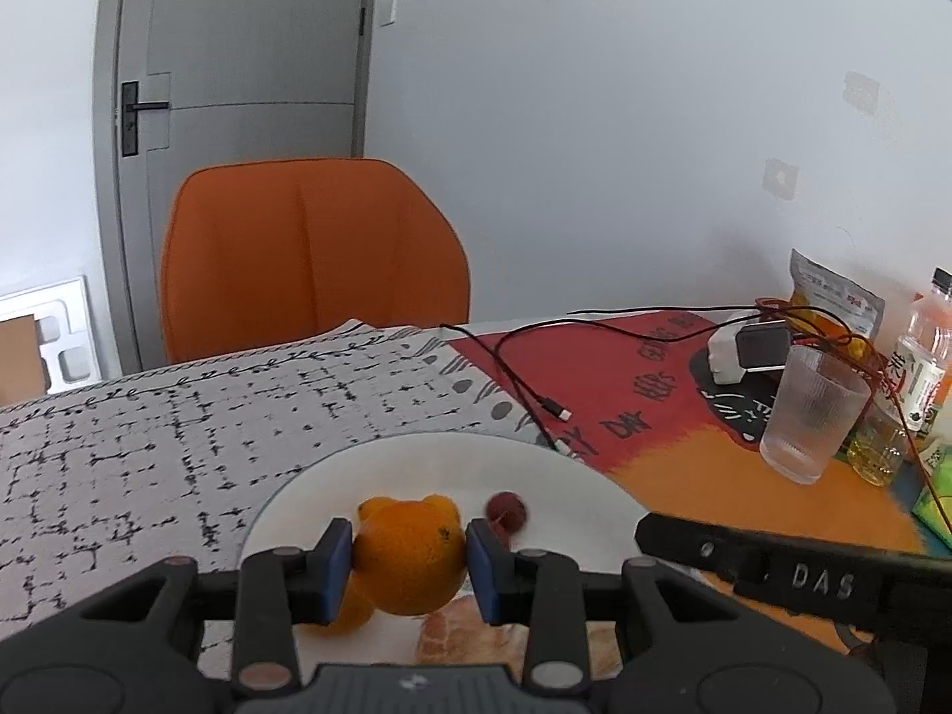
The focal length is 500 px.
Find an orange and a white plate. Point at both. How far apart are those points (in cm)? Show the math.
Orange: pixel (409, 564), depth: about 13.0 cm
White plate: pixel (571, 500), depth: about 26.5 cm
Offset across the image: about 8.9 cm
Depth offset = 26.5 - 13.0 = 13.5 cm
Total distance = sqrt(offset across the image^2 + depth offset^2) = sqrt(8.9^2 + 13.5^2) = 16.2 cm
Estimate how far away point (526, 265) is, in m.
1.054
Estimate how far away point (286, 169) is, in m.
0.670
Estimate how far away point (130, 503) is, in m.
0.264
